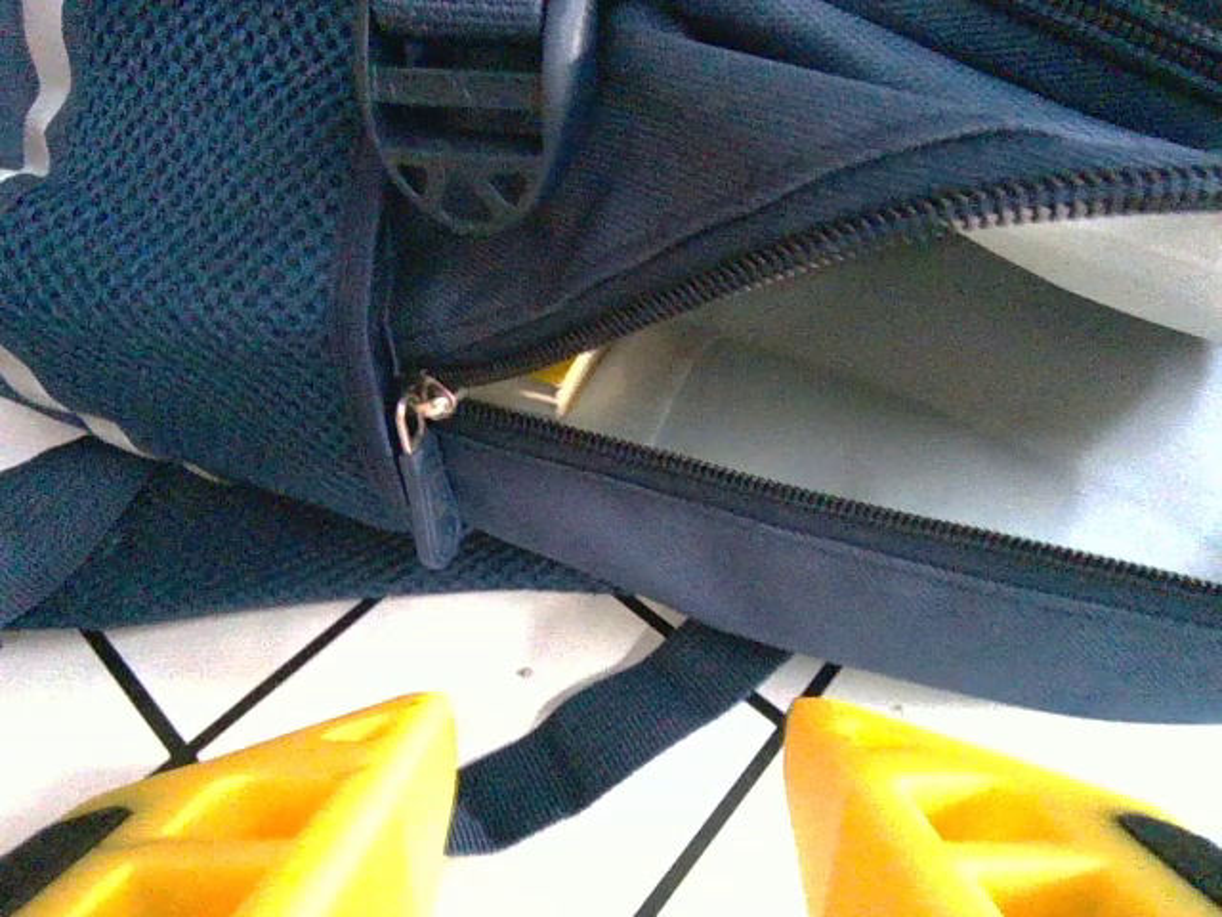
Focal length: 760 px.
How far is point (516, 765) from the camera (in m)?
0.168
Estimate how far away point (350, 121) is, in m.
0.108
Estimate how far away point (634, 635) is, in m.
0.192
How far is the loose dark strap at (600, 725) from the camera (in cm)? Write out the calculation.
Actual span ~ 2.2 cm
Edges: (579, 693), (631, 772)
Span in pixels = sqrt((631 - 579)**2 + (772 - 693)**2) = 95 px
Distance = focal length * actual span / span in pixels = 760 * 2.2 / 95 = 17.6 cm
